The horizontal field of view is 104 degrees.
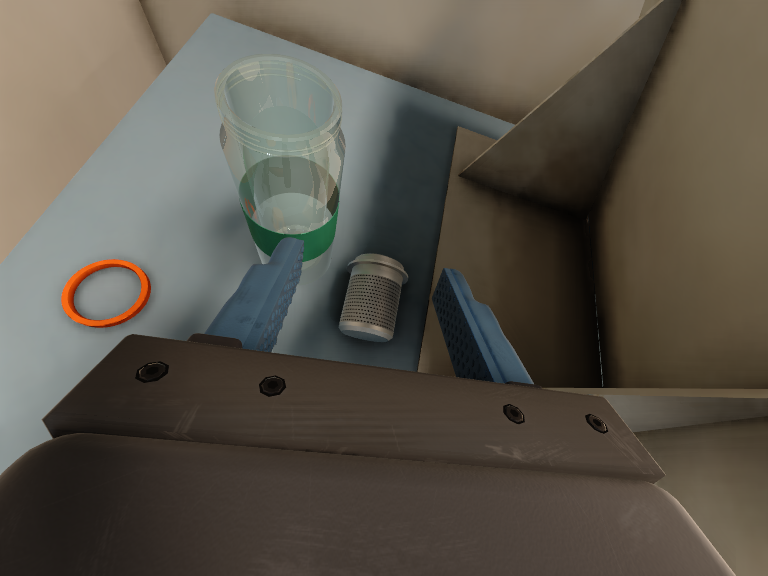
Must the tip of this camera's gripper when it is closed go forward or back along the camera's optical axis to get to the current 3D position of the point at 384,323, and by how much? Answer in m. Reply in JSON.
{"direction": "forward", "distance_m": 0.079}

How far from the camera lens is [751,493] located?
125 mm

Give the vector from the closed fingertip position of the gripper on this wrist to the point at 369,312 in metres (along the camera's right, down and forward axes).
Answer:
(-0.005, 0.027, 0.077)

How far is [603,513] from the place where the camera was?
5.0cm

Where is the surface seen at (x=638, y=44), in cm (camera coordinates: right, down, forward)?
(18.6, -17.8, 21.9)

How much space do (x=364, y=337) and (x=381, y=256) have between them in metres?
0.069

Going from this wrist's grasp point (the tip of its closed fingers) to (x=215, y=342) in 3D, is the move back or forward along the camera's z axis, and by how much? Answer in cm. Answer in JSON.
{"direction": "back", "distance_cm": 7.9}

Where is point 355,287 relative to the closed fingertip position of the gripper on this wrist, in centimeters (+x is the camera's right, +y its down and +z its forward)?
(-1.7, 0.8, 8.8)

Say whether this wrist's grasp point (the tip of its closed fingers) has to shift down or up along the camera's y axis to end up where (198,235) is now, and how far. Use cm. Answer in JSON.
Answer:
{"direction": "up", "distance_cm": 3.9}

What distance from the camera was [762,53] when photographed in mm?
133

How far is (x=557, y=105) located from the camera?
0.268 meters

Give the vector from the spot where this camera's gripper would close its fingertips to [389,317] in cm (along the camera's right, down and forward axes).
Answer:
(1.0, 3.2, 8.4)

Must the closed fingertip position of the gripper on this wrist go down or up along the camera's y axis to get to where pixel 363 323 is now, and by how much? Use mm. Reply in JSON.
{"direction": "down", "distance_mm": 35}

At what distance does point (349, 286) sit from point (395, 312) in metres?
0.044

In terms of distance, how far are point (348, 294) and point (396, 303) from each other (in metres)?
0.040

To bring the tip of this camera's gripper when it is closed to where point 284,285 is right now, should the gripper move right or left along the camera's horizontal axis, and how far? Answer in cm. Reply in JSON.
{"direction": "left", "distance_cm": 3.0}

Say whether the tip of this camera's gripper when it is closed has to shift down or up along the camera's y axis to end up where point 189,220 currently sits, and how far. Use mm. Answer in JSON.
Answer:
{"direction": "up", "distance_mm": 53}

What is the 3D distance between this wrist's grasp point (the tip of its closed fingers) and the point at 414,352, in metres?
0.142

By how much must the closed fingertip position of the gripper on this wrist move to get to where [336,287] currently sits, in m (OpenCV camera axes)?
(-0.038, 0.008, 0.127)

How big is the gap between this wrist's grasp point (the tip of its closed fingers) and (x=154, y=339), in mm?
103
